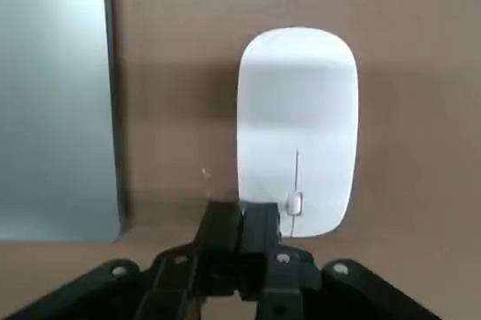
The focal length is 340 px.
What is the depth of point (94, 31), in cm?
16.0
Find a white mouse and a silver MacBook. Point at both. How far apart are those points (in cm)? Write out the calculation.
White mouse: at (298, 76), depth ≈ 16.4 cm
Silver MacBook: at (50, 182), depth ≈ 17.8 cm
Difference across the image ≈ 14.1 cm
Depth difference = 17.8 − 16.4 = 1.4 cm
Total distance = √(difference across the image² + depth difference²) = √(14.1² + 1.4²) = 14.2 cm
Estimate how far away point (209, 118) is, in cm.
17.9
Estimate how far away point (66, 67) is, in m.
0.164
